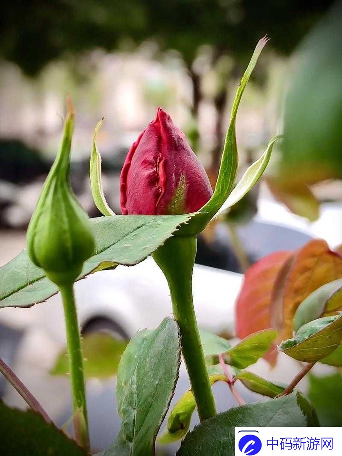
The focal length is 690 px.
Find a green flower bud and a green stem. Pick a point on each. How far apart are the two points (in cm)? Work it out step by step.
Green flower bud: at (60, 219), depth ≈ 13.4 cm
Green stem: at (185, 315), depth ≈ 16.4 cm
Difference in the image plane ≈ 3.4 cm
Depth difference = 16.4 - 13.4 = 3.0 cm
Straight-line distance = √(difference in the image plane² + depth difference²) = √(3.4² + 3.0²) = 4.5 cm
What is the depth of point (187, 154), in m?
0.16
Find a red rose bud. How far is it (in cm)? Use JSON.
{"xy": [163, 173], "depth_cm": 15.9}
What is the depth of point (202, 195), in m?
0.16
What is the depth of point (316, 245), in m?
0.24
